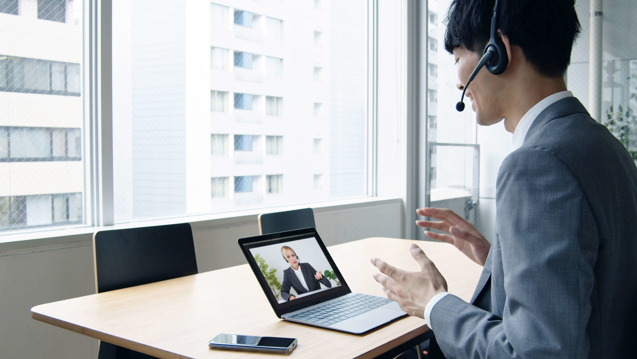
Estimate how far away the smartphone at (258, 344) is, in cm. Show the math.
Opposite edges: (211, 340), (296, 346)
Actual size across the view ≈ 18.7 cm
Size in pixels = √((296 - 211)² + (346 - 340)²) = 85 px
Focal length ≈ 470 px
Distance = focal length · actual size / size in pixels = 470 · 18.7 / 85 = 103.4 cm
